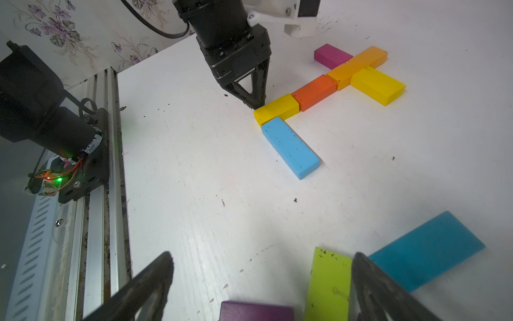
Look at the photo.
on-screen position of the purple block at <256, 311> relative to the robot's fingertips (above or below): below
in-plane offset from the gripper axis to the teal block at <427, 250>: 5.2 inches right, then 1.4 inches down
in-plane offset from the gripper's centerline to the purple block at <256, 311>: 0.1 inches left, then 3.0 inches down
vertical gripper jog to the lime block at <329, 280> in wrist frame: 2.2 inches down
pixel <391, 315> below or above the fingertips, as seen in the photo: below
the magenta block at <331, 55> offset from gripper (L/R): 4.7 inches right
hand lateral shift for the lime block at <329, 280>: 2.2 inches right
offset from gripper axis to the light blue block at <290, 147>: 1.5 inches right, then 0.1 inches up
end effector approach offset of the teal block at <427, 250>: 1.4 inches
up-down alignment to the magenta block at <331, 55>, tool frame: 3.8 inches up
